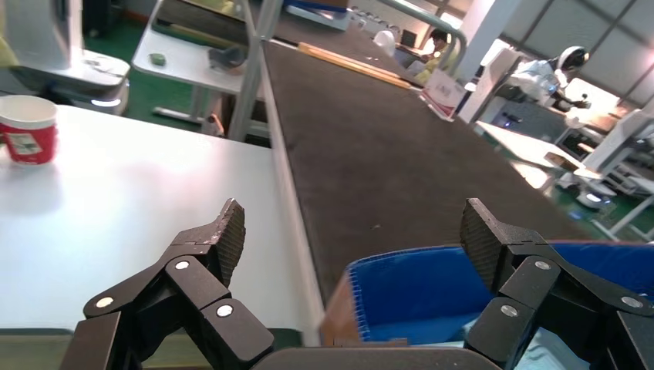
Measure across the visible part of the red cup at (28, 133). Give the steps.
Physical size: about 11.3 cm
Edge pixels: (28, 95), (28, 163)
Size in pixels = 163 - 95 = 68 px
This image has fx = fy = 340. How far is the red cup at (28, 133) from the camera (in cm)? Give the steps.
Distance from the camera = focal length * physical size / size in pixels = 340 * 11.3 / 68 = 56.5 cm
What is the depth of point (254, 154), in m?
0.85
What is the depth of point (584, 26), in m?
4.28
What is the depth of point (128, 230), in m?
0.55
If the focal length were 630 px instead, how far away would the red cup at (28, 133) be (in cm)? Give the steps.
Distance from the camera = focal length * physical size / size in pixels = 630 * 11.3 / 68 = 104.7 cm
